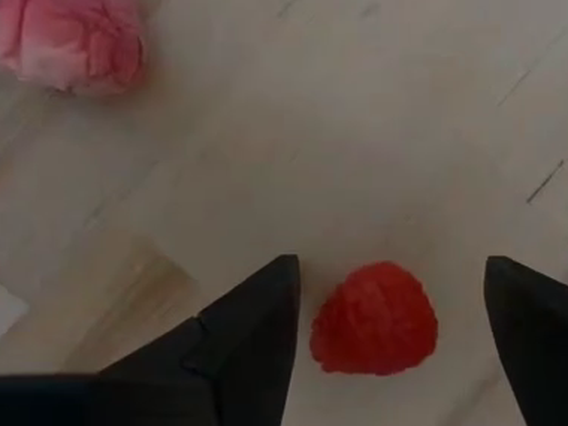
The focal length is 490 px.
Between point column 286, row 195 and point column 165, row 338, the one that comes first in depth is point column 165, row 338.
In camera coordinates, the pale pink berry at column 68, row 35 has a depth of 3.4 in.
The additional distance from the camera to the red raspberry at column 375, row 317, beyond point column 544, row 398, is 1.0 in.
The distance between the lens and point column 289, row 63 is 4.3 in.
The 3D distance between the red raspberry at column 375, row 317 and the pale pink berry at column 68, row 35 comes to 3.1 in.
distance from point column 205, row 235 to point column 289, row 63 is roughly 1.7 in
